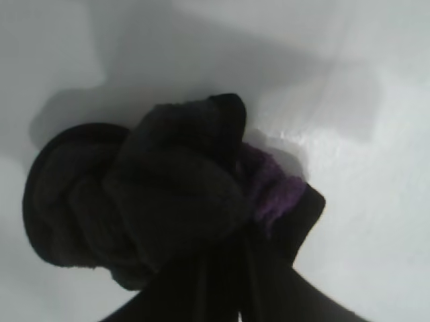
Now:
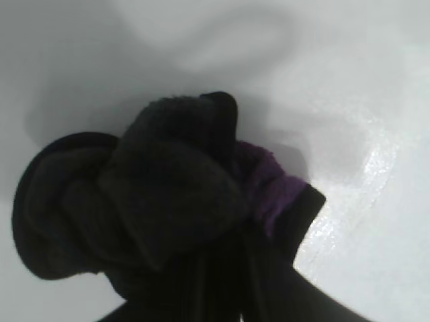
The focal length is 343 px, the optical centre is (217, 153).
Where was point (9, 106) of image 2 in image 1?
out of view
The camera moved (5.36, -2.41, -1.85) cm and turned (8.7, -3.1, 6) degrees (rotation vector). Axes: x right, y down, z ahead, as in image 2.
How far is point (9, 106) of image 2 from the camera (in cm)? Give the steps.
In image 1: out of view, so can't triangulate
Estimated depth ≈ 12.9 cm
